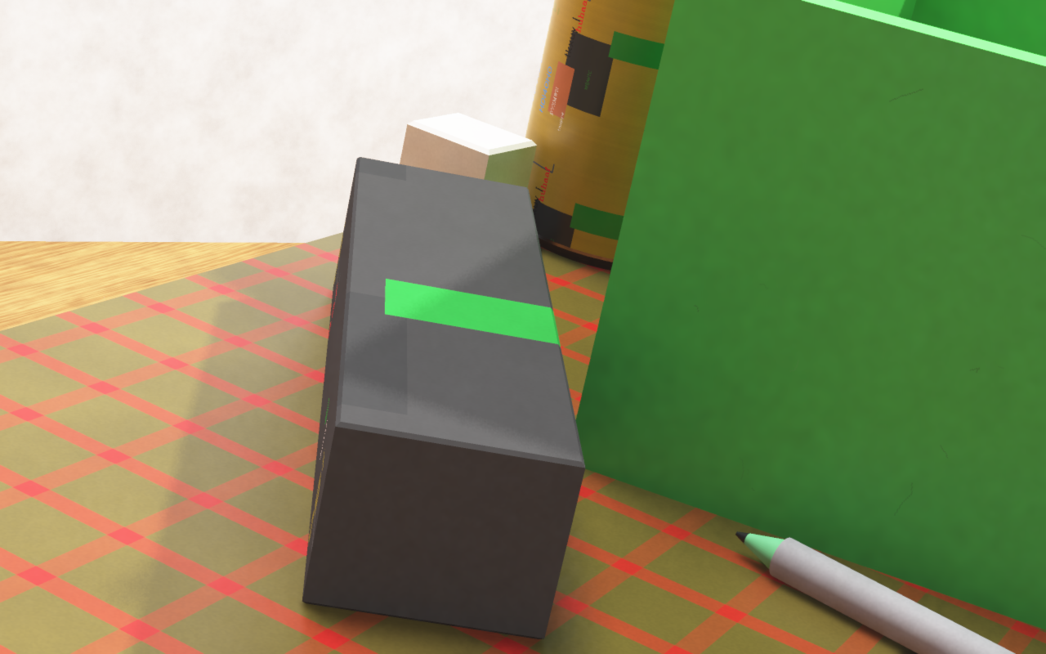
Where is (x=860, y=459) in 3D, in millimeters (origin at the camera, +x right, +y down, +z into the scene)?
(76, 30, 438)

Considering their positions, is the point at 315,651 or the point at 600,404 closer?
the point at 315,651

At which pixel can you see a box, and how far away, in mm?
[442,410], 377 mm

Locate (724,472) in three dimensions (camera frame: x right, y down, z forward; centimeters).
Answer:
(4.7, 3.4, 45.0)

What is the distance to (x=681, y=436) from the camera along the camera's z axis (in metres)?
0.45

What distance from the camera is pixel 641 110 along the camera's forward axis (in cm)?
58.7

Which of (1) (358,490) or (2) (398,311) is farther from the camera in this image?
(2) (398,311)

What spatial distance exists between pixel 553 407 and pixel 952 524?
4.07 inches

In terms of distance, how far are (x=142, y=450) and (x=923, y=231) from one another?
17.5cm

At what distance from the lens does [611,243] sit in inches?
23.68

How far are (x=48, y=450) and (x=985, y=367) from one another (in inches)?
7.95

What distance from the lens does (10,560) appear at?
0.37 m

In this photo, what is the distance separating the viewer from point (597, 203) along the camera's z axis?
1.962 feet

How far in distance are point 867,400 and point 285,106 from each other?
2.76 meters

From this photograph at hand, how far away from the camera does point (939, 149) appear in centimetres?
41.4

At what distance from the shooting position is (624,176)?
594 mm

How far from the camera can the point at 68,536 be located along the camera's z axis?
1.250 feet

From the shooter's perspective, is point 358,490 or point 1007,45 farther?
point 1007,45
